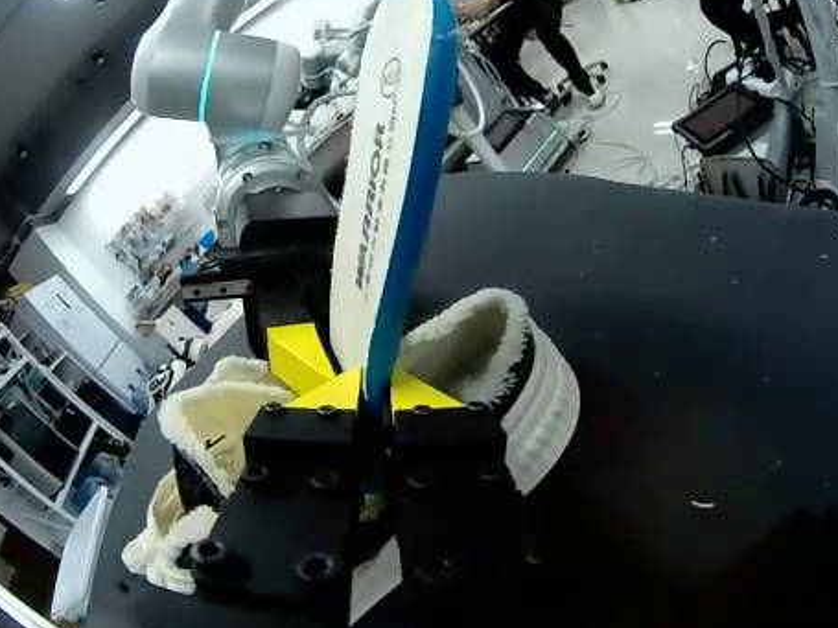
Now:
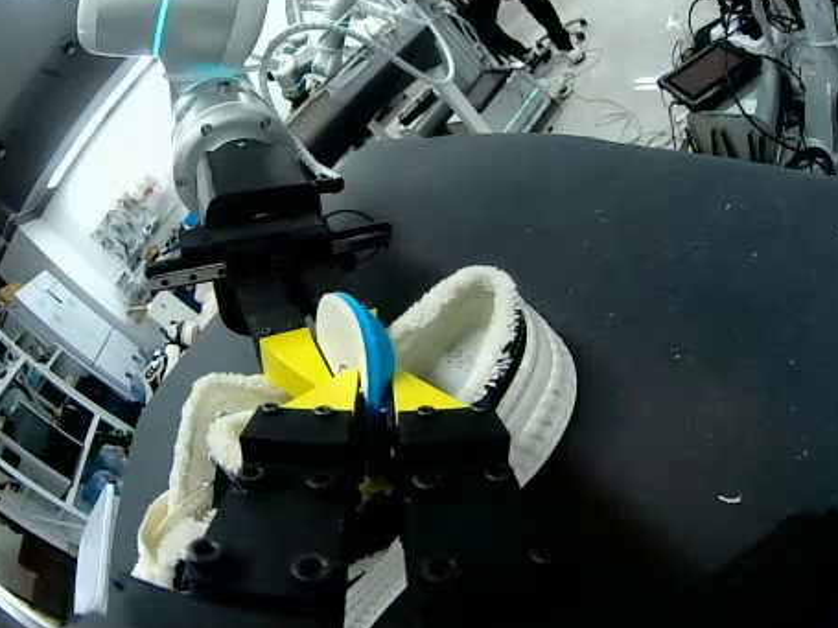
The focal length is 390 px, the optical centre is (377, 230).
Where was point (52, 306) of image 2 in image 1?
[60, 311]
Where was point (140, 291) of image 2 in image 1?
[150, 306]
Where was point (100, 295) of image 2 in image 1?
[110, 306]
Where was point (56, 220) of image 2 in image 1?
[71, 227]
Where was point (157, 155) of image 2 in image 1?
[177, 174]
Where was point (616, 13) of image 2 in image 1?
[636, 56]
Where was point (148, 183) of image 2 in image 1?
[166, 200]
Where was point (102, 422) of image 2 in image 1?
[99, 430]
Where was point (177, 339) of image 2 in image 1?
[185, 355]
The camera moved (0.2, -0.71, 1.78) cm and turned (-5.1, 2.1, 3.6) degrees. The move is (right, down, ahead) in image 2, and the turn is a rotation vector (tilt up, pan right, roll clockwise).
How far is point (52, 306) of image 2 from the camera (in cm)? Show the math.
Match in image 1: (60, 311)
Lens distortion: too large to triangulate
Depth by eye ~ 294.1 cm
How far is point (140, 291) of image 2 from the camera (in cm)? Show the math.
Match in image 1: (150, 306)
Lens distortion: too large to triangulate
Depth by eye ~ 397.8 cm
